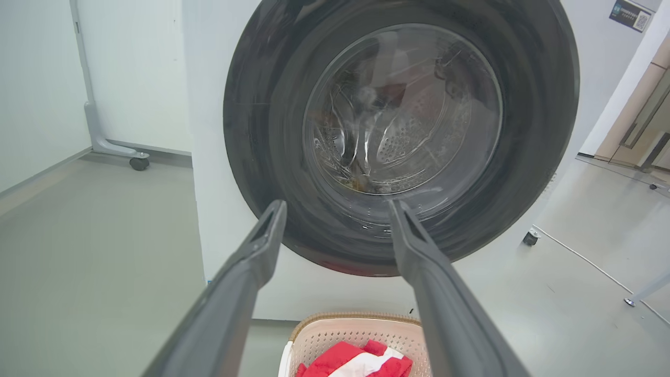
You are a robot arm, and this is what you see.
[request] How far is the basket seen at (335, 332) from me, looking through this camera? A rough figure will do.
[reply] approx. 19 in
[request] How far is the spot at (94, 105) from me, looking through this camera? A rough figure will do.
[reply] approx. 39 in
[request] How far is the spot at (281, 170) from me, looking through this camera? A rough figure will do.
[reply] approx. 14 in
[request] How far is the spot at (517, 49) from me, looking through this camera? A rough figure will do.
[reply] approx. 12 in
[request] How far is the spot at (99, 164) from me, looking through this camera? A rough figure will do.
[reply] approx. 40 in
